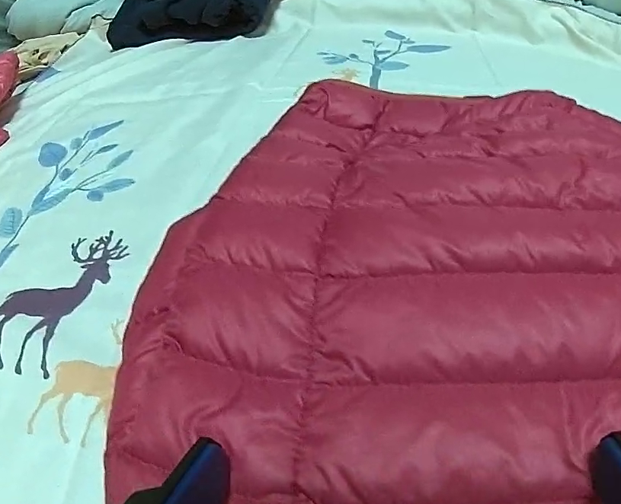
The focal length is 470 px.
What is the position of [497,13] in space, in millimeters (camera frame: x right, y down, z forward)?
(256, -369, 601)

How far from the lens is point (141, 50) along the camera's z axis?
62.0 cm

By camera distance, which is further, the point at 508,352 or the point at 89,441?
the point at 89,441

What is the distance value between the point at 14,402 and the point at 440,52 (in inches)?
22.73

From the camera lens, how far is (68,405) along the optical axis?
0.630 feet

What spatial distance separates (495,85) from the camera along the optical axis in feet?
1.518

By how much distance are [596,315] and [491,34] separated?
2.061 feet

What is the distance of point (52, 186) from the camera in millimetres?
359

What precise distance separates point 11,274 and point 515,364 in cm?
30.7

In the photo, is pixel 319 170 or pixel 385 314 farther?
pixel 319 170

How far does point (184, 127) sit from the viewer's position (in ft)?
1.346

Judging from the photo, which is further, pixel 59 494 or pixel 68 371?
pixel 68 371

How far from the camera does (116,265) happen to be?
268mm

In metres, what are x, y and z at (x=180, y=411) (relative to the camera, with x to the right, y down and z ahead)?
(-0.039, 0.044, 0.127)

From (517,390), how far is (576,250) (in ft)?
0.173

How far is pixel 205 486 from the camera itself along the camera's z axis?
0.321 feet

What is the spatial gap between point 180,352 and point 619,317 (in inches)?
5.28

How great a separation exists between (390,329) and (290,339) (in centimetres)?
2.9

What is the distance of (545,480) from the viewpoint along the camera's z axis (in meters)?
0.096

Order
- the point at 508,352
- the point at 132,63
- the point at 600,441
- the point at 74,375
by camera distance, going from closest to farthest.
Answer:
the point at 600,441 → the point at 508,352 → the point at 74,375 → the point at 132,63

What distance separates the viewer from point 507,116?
0.219 metres

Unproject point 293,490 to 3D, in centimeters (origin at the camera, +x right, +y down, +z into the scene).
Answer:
(-0.6, 6.1, 11.0)

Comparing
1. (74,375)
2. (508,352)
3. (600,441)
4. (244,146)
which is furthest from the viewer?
(244,146)
